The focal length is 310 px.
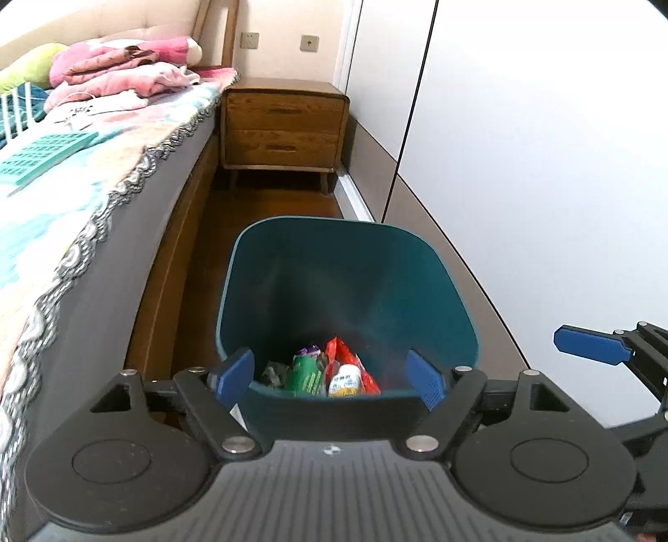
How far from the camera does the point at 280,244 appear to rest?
1.192ft

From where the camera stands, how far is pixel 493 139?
0.424 m

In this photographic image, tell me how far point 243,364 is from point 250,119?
46.09 inches

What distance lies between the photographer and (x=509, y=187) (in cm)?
40.7

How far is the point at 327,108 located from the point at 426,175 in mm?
657

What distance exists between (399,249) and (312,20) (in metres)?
1.379

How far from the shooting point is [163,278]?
1.603 feet

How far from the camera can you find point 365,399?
0.199 m

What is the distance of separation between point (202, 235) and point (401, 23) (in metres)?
0.933

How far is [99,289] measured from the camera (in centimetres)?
28.0

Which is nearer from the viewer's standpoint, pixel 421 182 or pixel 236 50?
pixel 421 182

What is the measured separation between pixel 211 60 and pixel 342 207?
91.7 centimetres

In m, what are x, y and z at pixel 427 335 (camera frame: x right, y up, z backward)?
(0.109, -0.064, -0.341)

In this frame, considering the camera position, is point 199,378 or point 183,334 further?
point 183,334

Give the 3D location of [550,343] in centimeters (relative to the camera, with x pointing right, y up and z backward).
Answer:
(29.4, -8.5, -33.8)

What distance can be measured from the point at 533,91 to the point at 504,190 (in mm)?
168

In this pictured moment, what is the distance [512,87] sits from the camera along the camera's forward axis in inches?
13.98

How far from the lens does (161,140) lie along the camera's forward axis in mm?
467

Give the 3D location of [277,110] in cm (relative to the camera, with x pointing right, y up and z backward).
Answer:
(-20.3, 64.1, -104.8)

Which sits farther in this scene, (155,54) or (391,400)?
(155,54)

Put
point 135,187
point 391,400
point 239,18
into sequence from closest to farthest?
point 391,400
point 135,187
point 239,18

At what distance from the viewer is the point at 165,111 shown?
0.588 meters

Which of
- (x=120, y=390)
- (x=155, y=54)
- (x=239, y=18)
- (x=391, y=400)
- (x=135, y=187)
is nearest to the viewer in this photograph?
(x=120, y=390)
